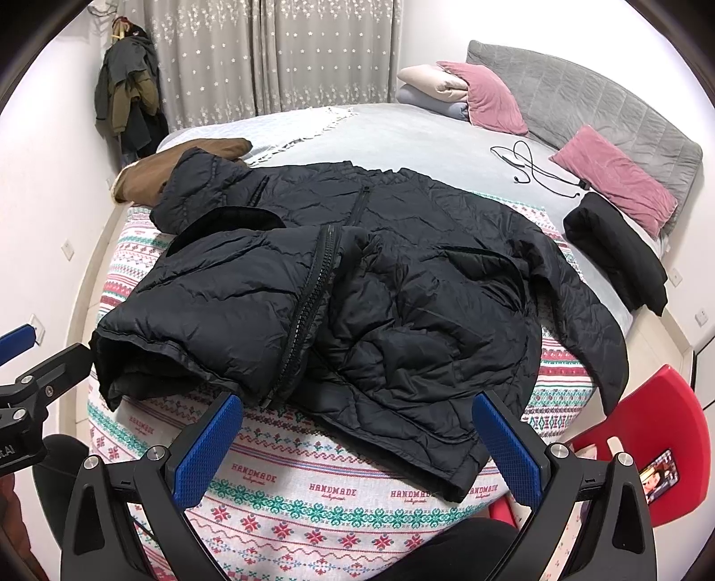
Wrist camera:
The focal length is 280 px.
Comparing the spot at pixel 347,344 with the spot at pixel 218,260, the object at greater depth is the spot at pixel 347,344.
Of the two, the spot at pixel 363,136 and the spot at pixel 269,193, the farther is the spot at pixel 363,136.
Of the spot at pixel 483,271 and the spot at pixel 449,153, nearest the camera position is the spot at pixel 483,271.
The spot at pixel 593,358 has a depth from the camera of 0.271 m.
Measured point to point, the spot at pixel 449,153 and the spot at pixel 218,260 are 0.785 m apart.
